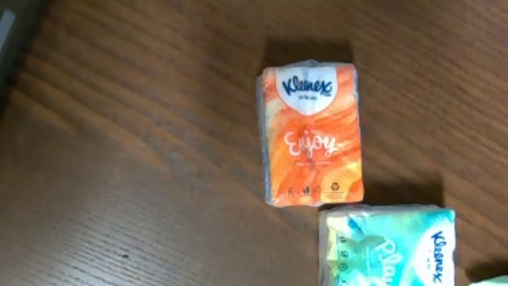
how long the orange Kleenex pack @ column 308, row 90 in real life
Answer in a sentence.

The actual length of the orange Kleenex pack @ column 308, row 90 is close to 7.5cm.

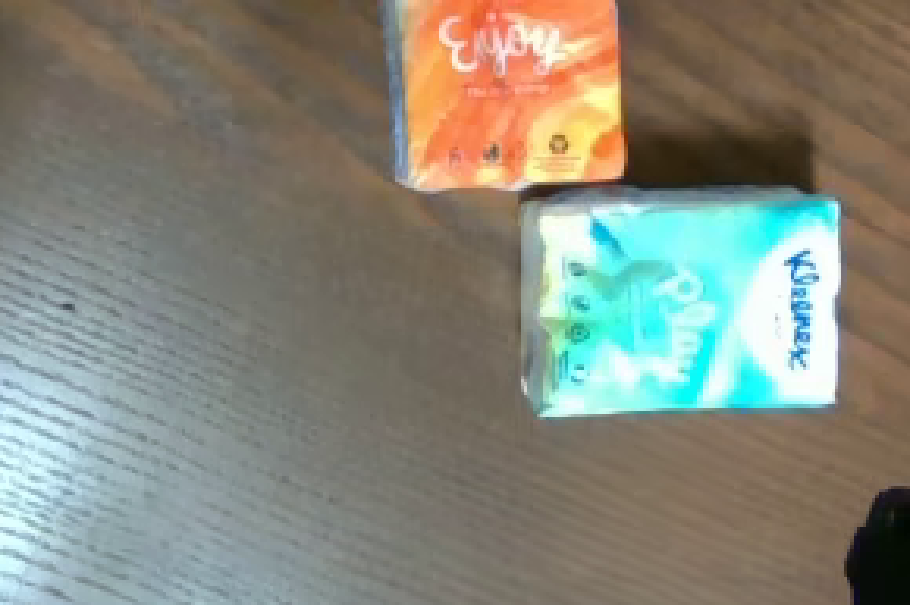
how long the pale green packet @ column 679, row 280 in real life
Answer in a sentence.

The actual length of the pale green packet @ column 679, row 280 is close to 7.3cm.

